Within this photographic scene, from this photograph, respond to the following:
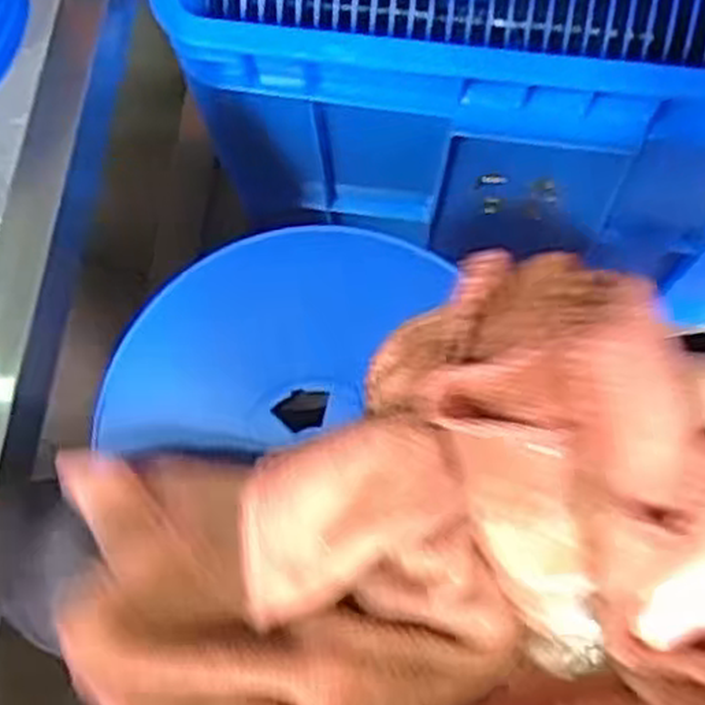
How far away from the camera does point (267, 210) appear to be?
30.16 inches

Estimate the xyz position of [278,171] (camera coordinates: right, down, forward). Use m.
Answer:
(-0.060, -0.137, 0.735)

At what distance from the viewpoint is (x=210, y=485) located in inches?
11.58

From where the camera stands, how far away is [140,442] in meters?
0.343

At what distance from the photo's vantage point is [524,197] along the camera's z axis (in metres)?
0.701

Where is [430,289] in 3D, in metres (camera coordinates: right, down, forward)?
(0.029, -0.021, 0.344)

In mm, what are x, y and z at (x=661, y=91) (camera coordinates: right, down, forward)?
(173, -142, 535)

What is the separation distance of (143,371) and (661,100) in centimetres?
35.2

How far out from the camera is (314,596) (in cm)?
22.1

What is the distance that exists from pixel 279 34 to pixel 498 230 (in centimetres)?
28.2

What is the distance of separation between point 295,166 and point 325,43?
0.632ft

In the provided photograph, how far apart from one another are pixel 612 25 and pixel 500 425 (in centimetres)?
53.0

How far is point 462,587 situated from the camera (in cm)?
21.2

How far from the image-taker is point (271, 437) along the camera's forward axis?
0.339m

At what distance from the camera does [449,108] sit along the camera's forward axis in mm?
577

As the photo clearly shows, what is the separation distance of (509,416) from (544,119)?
0.428 metres

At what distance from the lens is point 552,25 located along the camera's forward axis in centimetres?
64.2

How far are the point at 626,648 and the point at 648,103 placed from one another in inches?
16.50
